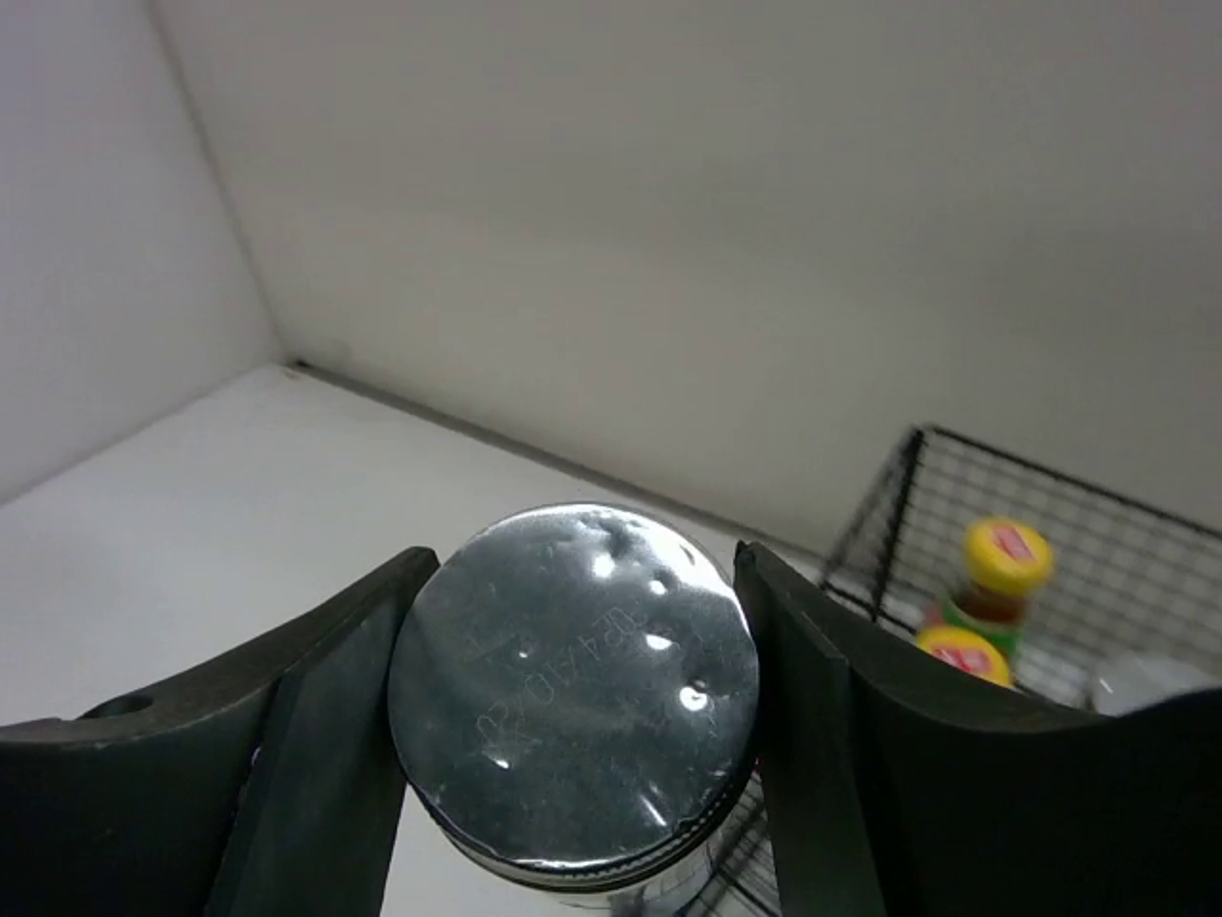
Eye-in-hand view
Edge to edge, the yellow cap at (1007, 554) spans 33 mm.
The camera sees the white silver-lidded jar at a depth of 107 mm.
